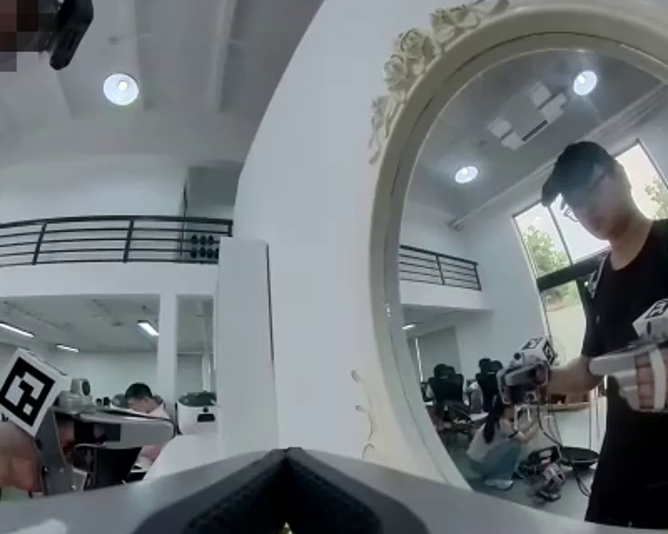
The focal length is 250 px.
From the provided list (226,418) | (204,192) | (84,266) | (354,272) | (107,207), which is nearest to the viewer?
(354,272)

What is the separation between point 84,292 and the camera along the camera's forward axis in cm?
238.3

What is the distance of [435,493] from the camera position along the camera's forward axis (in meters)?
0.055

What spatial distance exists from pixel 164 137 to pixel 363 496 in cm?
540.8

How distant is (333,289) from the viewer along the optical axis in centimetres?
55.4

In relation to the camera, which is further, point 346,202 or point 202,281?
point 202,281

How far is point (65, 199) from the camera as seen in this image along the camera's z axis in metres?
2.777

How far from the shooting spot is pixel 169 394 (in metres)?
2.295

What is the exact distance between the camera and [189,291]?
9.925 ft

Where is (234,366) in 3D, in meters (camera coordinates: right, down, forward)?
(-0.437, 0.433, 0.997)

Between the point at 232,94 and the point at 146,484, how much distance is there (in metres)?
5.578

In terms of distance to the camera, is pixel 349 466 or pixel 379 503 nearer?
pixel 379 503

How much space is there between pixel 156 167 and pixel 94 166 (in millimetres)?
1141

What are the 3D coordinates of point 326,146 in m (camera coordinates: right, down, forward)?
(-0.012, -0.309, 0.642)

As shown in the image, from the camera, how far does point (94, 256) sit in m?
2.713

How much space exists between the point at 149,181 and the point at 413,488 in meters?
5.025

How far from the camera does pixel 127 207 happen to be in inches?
128.84

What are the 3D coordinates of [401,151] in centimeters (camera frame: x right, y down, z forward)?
(10.9, -18.5, 40.3)

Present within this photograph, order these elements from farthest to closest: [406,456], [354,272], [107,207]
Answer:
[107,207]
[354,272]
[406,456]

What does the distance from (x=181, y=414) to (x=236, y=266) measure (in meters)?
1.743

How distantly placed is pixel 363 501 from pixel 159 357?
336.0 cm

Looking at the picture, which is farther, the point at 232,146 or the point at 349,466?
the point at 232,146

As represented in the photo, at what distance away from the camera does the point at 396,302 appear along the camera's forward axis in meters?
0.415
